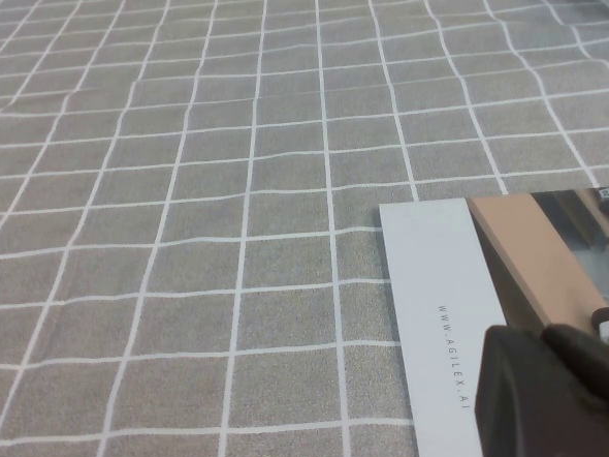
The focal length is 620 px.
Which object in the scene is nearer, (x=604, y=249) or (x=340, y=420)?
(x=340, y=420)

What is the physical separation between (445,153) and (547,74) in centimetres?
10.6

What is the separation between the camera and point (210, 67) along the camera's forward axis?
1.530 feet

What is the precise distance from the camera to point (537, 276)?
0.278 metres

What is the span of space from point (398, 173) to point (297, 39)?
0.628ft

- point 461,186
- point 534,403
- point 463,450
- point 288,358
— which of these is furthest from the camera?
point 461,186

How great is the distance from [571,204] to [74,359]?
9.56 inches

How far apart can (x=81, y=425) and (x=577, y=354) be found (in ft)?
0.657

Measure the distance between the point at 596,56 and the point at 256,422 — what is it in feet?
1.086

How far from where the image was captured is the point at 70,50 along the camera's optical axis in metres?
0.520

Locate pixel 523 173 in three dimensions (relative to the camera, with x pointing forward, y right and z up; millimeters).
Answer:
(334, 115, 29)

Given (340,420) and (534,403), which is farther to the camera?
(340,420)

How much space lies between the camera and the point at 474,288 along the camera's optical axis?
0.901 feet

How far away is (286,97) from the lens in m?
0.420

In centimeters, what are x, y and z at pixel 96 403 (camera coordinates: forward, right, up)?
(24.9, -8.3, -7.0)

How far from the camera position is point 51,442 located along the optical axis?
238 mm

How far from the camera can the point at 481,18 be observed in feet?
1.572

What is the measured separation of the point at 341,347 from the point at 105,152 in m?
0.216

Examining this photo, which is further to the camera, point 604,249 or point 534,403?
point 604,249

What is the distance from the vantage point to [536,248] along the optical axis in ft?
0.954

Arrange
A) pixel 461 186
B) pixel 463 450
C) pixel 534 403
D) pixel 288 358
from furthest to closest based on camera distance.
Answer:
1. pixel 461 186
2. pixel 288 358
3. pixel 463 450
4. pixel 534 403

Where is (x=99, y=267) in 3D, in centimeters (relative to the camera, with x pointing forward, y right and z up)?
(31.1, -10.2, -1.9)

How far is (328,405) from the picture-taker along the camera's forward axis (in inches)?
9.38
